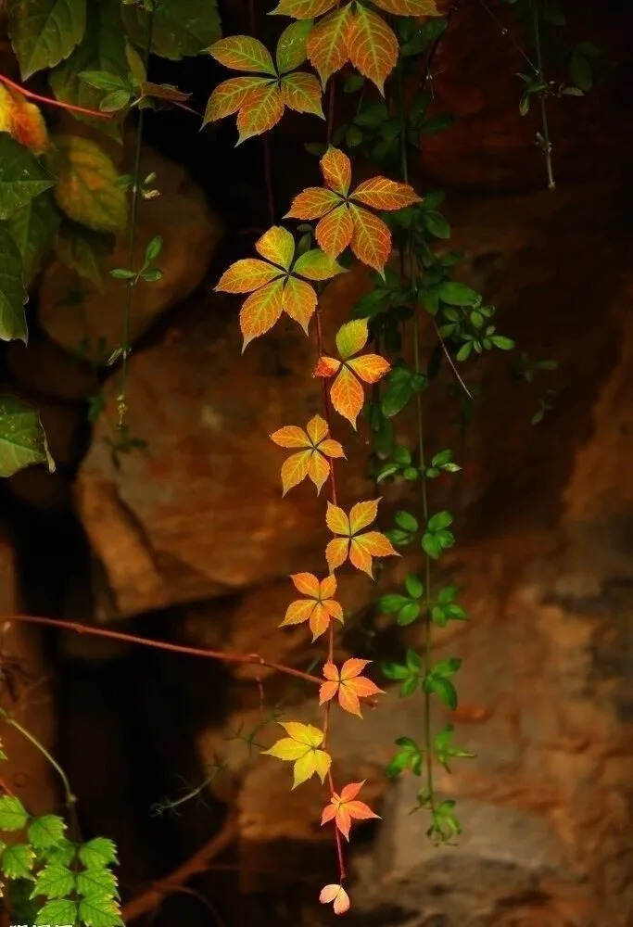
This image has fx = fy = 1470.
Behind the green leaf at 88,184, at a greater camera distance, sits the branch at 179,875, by 0.8 feet.
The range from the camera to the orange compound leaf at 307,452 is 3.5 feet.
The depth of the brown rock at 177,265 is 4.5 feet.
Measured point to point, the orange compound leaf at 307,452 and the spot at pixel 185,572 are 1.2 feet apart.
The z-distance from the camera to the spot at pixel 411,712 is 4.5 feet.
